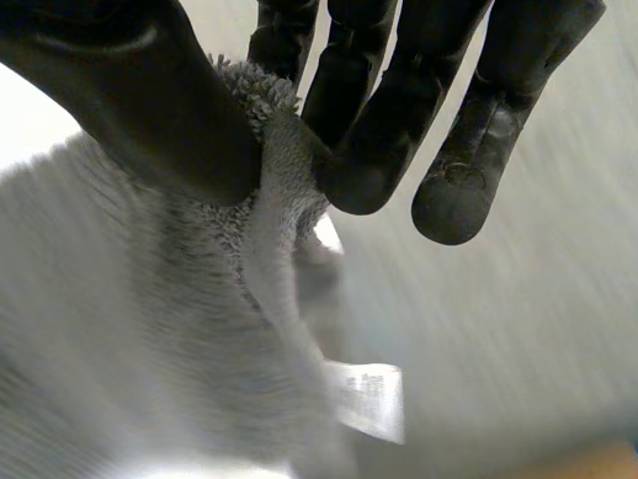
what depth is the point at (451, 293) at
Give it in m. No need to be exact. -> about 0.69 metres
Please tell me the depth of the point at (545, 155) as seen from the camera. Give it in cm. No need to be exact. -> about 60 centimetres
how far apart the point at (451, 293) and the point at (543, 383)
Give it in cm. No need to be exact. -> about 21 centimetres
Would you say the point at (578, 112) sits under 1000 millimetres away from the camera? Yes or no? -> yes
